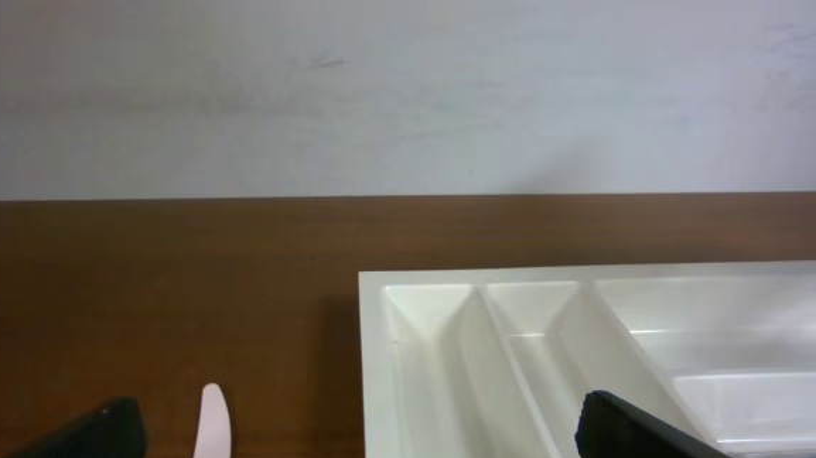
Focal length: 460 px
distance camera to the white plastic knife @ (210, 445) (centimetres): 28.7
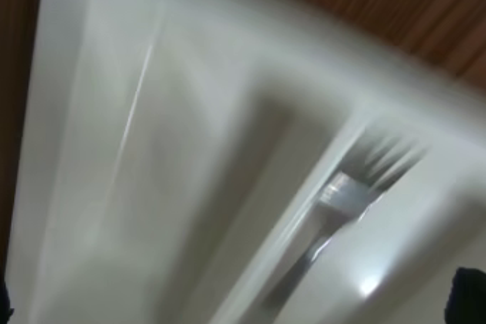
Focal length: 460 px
distance camera to the fork @ (334, 219) (centimetres): 23.6
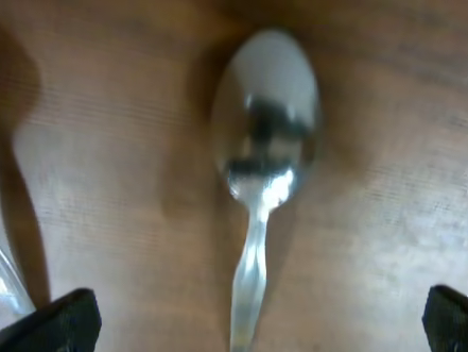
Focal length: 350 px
distance camera to the polished metal spoon @ (263, 182) (centimetres): 8.5
